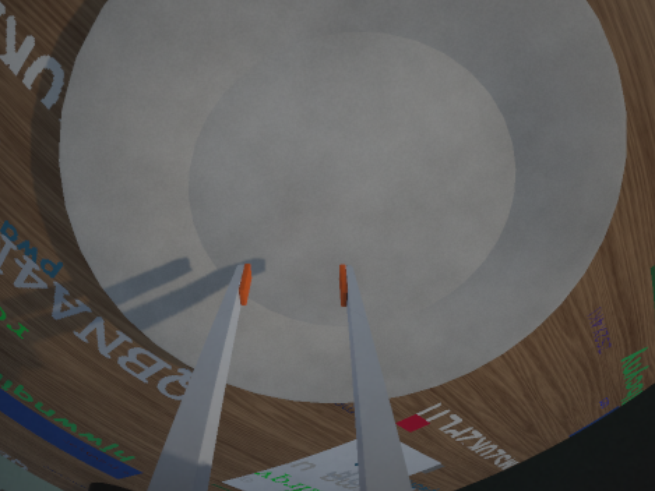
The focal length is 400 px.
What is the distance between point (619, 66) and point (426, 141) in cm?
9.4

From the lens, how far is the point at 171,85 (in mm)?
114

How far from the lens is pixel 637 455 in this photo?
0.35 meters

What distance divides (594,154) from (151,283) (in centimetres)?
18.9

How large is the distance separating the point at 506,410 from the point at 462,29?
260 mm

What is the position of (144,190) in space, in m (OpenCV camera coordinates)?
(-0.068, -0.020, 0.135)

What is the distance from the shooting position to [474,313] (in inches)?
7.08

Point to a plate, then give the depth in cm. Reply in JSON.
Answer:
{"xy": [344, 136], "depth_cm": 13.3}

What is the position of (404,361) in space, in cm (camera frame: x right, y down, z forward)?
(3.9, 5.9, 19.4)

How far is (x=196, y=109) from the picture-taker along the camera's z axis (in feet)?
0.40

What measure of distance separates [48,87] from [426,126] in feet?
0.47

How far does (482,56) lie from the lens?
4.55 inches

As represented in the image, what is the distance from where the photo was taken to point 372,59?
0.388ft

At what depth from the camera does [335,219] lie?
0.501ft

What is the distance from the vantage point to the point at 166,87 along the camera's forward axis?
0.373ft
